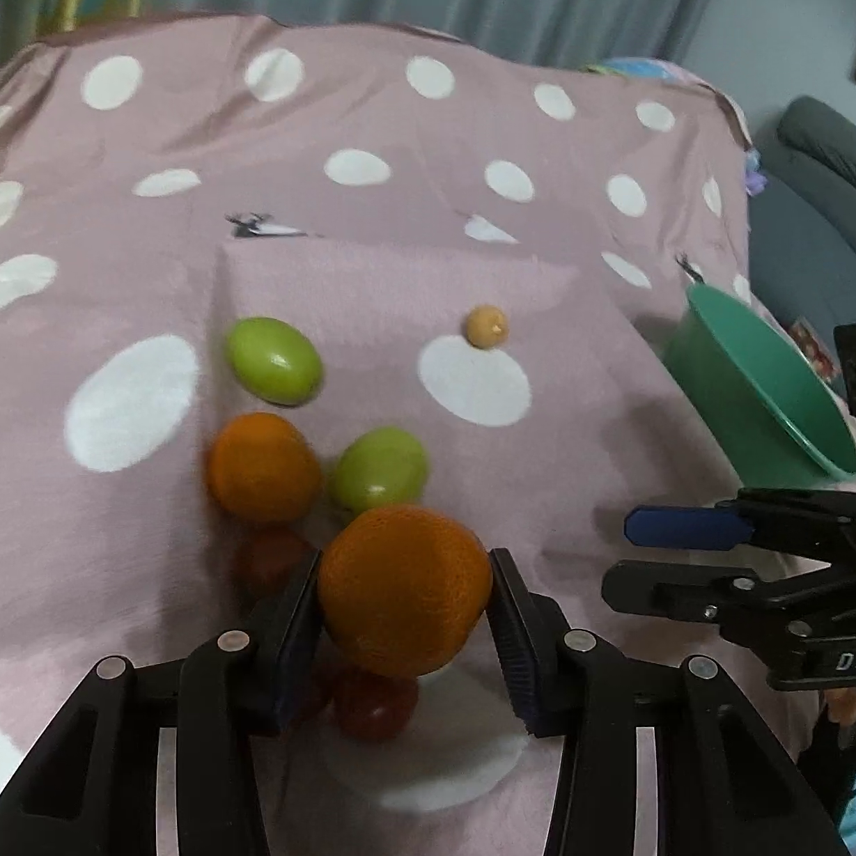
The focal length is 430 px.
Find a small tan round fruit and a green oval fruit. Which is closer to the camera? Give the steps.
Small tan round fruit: at (486, 326), depth ≈ 25.0 cm
Green oval fruit: at (380, 471), depth ≈ 15.5 cm
Depths: 15.5 < 25.0
Closer: green oval fruit
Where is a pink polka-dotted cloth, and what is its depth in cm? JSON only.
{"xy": [63, 600], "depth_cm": 10.6}
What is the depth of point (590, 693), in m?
0.061
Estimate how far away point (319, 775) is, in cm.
9.4
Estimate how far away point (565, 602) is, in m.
0.172
